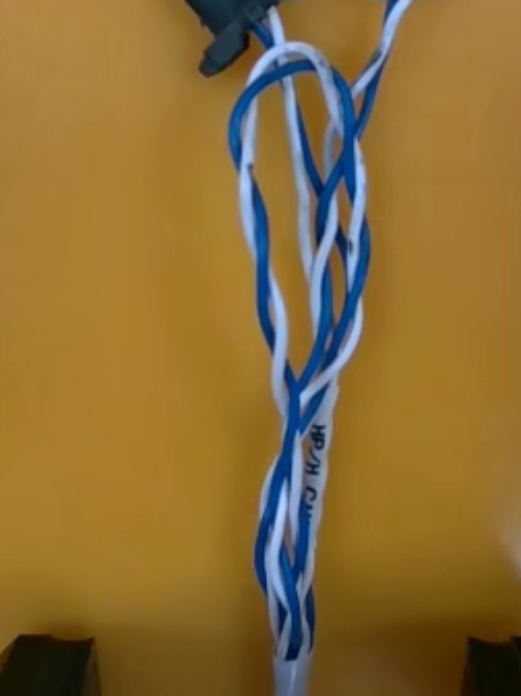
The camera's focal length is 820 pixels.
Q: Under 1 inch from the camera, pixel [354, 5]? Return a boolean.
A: false
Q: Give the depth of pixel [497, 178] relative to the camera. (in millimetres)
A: 85 millimetres
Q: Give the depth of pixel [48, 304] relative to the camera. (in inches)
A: 3.5 inches
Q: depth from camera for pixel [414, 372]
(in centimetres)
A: 9.3 centimetres
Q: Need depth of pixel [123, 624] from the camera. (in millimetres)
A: 105 millimetres
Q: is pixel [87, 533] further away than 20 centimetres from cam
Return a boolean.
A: false
